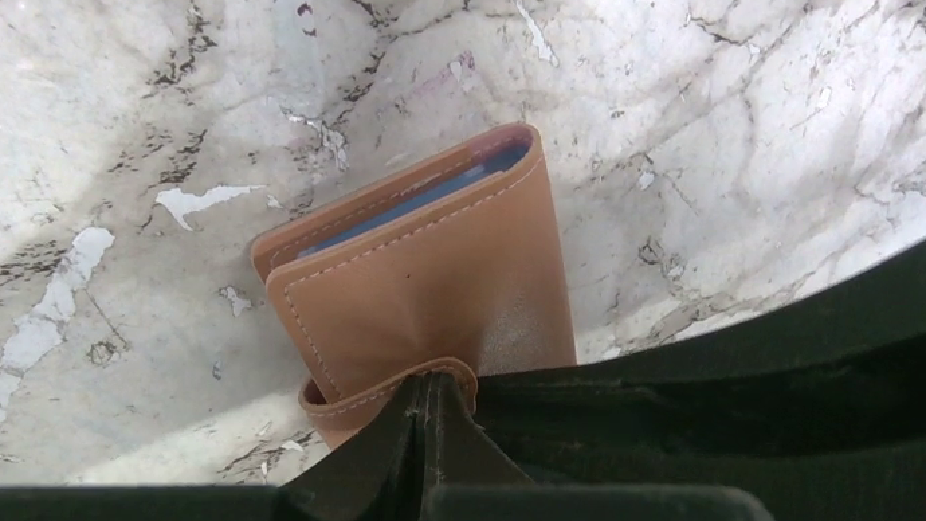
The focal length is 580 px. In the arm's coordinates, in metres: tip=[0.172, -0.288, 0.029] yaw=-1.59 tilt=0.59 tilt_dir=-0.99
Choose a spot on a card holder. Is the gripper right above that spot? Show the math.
Card holder: pixel (430, 270)
Going straight down, the gripper lands at: (391, 343)
Offset right in the picture: about 0.003 m
Offset up in the picture: about 0.030 m
Picture right, in the arm's axes = (cos(yaw), sin(yaw)) = (cos(-1.59), sin(-1.59)) = (-0.019, -1.000)
Picture up, in the arm's axes = (-sin(yaw), cos(yaw)) = (1.000, -0.019)
Move = offset right * picture right + offset up * picture up = 0.003 * (-0.019, -1.000) + 0.030 * (1.000, -0.019) = (0.030, -0.004) m
Goal = tip + move = (0.172, -0.288) + (0.030, -0.004) = (0.202, -0.292) m
Length of the move = sqrt(0.030^2 + (-0.004)^2) = 0.030 m
Lined up (within 0.02 m)? 0.030 >= 0.02, so no
